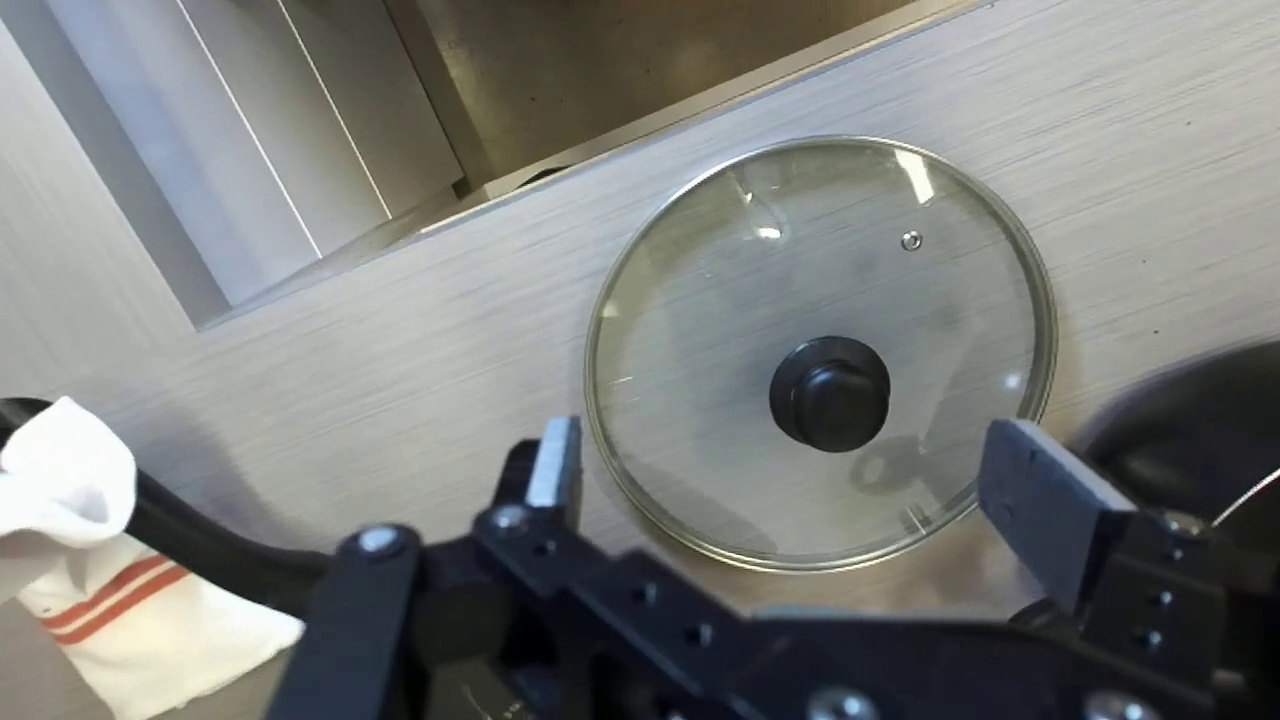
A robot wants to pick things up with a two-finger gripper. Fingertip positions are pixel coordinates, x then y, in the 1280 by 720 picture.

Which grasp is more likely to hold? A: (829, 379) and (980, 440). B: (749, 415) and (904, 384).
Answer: B

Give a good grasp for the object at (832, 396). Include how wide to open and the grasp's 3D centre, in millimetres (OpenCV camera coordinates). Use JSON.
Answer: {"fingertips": [[753, 422], [894, 342]], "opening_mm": 81, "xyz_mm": [91, 10, 374]}

